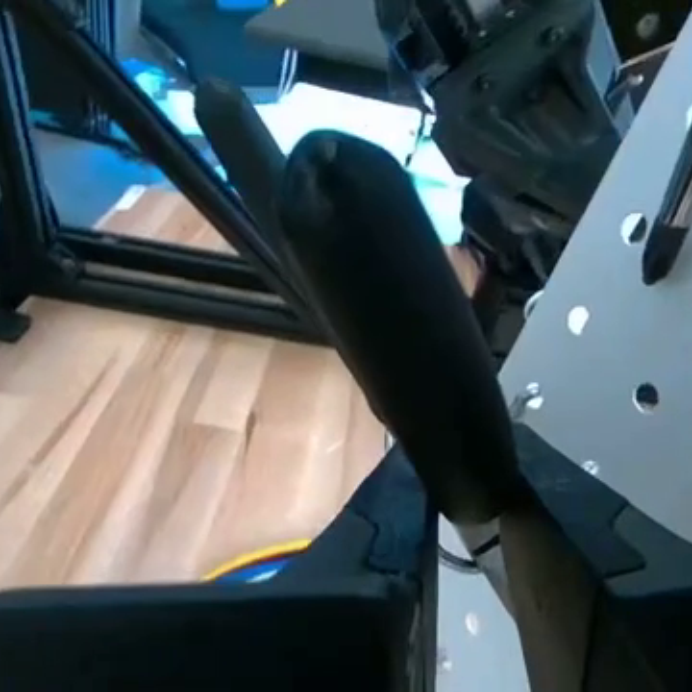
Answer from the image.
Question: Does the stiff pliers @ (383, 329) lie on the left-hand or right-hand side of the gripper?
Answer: Left, no doubt.

